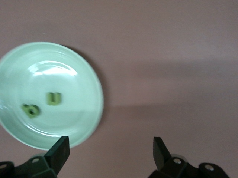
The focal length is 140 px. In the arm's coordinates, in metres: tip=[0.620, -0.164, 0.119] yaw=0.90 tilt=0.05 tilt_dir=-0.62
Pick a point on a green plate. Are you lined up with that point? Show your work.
Green plate: at (74, 62)
Going straight down, the gripper lands at: (114, 113)
Error right in the picture: about -0.069 m
Error up in the picture: about 0.100 m
Picture right, in the arm's axes = (cos(yaw), sin(yaw)) = (cos(0.90), sin(0.90)) = (0.622, 0.783)
Picture up, in the arm's axes = (-sin(yaw), cos(yaw)) = (-0.783, 0.622)
Move = error right * picture right + error up * picture up = -0.069 * (0.622, 0.783) + 0.100 * (-0.783, 0.622) = (-0.121, 0.008) m
Goal = tip + move = (0.620, -0.164) + (-0.121, 0.008) = (0.499, -0.156) m
Distance to move = sqrt((-0.121)^2 + 0.008^2) = 0.121 m
Lined up (within 0.02 m)? 0.121 >= 0.02, so no
